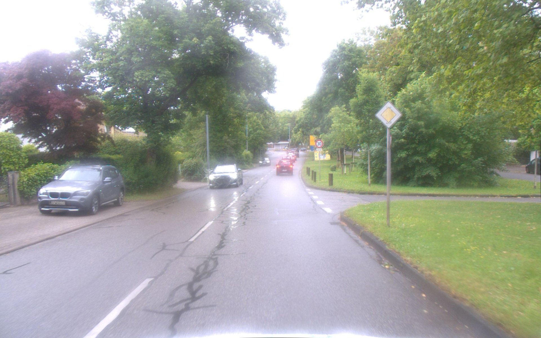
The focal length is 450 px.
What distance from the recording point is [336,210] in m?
14.9

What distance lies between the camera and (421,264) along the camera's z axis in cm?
635

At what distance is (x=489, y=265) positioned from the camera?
20.1 ft

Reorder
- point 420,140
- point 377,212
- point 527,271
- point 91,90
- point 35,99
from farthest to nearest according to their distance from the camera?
point 420,140
point 91,90
point 35,99
point 377,212
point 527,271

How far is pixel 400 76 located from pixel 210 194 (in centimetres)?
3103

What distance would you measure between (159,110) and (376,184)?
549 inches

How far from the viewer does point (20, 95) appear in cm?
1967

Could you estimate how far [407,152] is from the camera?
29.7 m

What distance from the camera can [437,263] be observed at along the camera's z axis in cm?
615

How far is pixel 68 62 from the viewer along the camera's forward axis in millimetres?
23142

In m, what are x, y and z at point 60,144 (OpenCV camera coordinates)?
(-10.51, -1.01, 22.30)

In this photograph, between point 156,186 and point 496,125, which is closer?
point 156,186

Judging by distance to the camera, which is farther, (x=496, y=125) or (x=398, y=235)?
(x=496, y=125)

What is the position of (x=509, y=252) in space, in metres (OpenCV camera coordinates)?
(3.58, 1.26, 6.96)

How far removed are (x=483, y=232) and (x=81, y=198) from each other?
11.7m

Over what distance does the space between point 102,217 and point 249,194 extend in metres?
8.64

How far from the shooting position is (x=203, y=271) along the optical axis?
642 centimetres

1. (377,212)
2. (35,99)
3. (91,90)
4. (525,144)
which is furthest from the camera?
(525,144)

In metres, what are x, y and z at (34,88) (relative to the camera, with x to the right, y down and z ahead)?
(-10.41, -3.19, 19.70)

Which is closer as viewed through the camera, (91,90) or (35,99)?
(35,99)

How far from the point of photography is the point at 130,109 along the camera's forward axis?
78.6 feet

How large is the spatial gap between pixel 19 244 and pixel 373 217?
26.2ft

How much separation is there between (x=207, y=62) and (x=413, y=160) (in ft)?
50.1
